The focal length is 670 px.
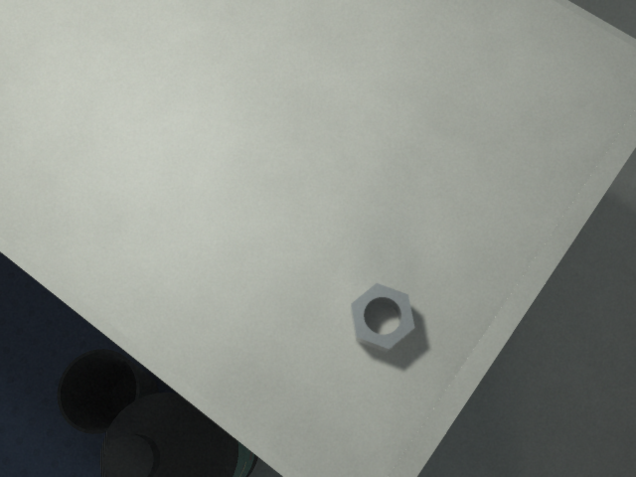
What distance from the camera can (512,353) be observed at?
0.72 meters

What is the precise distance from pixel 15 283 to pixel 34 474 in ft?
0.68

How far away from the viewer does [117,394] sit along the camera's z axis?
713mm

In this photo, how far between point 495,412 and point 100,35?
579 mm

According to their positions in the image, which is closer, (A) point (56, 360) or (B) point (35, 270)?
(B) point (35, 270)

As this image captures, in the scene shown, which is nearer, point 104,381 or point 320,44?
point 320,44

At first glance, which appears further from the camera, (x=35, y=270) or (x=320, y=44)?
(x=320, y=44)

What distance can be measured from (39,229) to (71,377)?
423 mm

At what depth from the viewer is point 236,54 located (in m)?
0.26

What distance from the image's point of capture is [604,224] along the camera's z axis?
755 millimetres

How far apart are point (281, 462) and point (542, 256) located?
113mm

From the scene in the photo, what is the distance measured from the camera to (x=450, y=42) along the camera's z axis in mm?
259

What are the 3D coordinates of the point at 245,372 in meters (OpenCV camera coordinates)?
(-0.024, 0.045, 0.226)

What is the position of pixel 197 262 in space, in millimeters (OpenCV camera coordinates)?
(-43, 9, 237)

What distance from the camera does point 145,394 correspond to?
636mm

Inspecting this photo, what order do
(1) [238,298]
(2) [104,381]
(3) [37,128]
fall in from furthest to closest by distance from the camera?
(2) [104,381], (3) [37,128], (1) [238,298]

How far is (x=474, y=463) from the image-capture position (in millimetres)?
688

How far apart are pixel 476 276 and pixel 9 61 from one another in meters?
0.20

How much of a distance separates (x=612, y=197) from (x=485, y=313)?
607 millimetres

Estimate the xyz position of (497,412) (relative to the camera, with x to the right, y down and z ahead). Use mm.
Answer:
(188, 183, 702)

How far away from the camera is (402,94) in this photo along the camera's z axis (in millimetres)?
253

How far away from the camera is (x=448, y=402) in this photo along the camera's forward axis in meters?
0.22

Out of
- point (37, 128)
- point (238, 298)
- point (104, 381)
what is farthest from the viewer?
point (104, 381)
